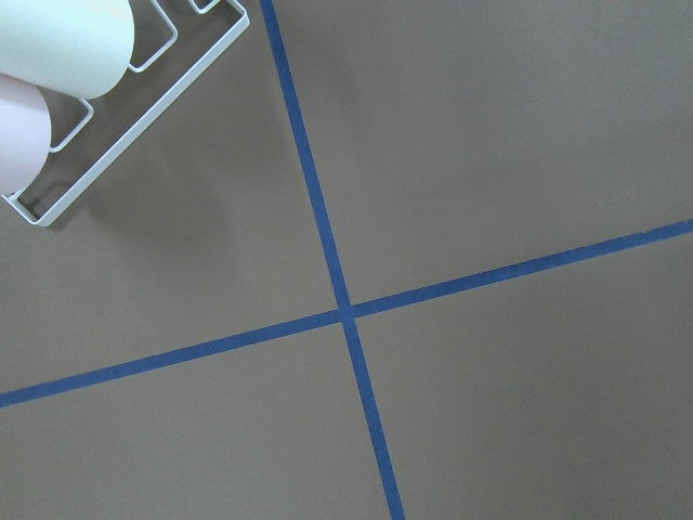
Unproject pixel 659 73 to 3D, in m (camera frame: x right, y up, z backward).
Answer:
(0.244, 0.148, -0.391)

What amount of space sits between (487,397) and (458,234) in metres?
0.123

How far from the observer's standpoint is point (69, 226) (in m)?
0.382

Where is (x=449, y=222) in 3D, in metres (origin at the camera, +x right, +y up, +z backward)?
(0.078, 0.031, -0.383)

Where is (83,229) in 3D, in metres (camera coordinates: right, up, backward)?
(-0.200, 0.026, -0.382)

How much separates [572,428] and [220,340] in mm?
270

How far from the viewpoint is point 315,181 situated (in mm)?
384

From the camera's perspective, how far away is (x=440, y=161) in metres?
0.386

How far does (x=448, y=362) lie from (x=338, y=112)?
208mm

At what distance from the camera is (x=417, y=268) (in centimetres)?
38.1

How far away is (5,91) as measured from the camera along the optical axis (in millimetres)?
270

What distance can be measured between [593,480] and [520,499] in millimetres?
57

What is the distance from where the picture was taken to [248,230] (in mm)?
382

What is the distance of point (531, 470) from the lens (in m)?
0.371

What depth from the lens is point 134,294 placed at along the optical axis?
379mm

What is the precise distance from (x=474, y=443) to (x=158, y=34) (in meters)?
0.392

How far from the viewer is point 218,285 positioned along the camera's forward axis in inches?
14.95

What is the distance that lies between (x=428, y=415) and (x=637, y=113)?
0.282m
